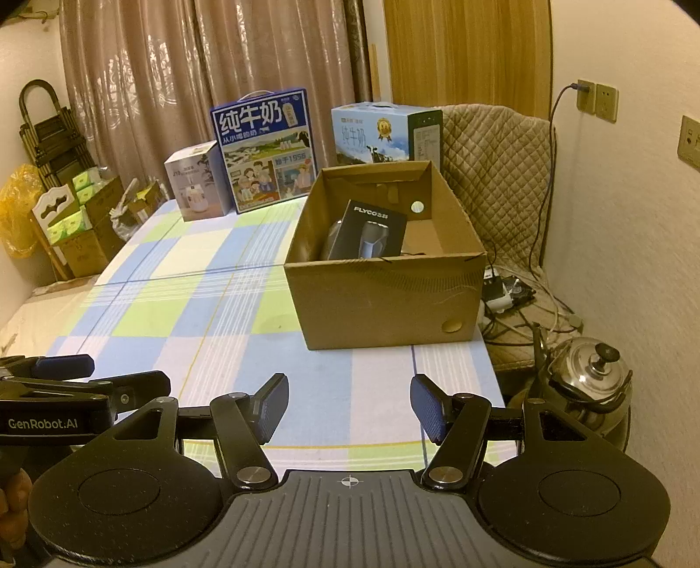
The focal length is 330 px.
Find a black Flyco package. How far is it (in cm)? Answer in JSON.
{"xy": [370, 231], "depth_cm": 39.3}
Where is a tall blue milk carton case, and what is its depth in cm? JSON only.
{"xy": [263, 133], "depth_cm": 67.1}
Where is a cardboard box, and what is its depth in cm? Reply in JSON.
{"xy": [421, 296], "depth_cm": 34.9}
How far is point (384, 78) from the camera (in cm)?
85.1
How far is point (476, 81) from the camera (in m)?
0.716
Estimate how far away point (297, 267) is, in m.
0.333
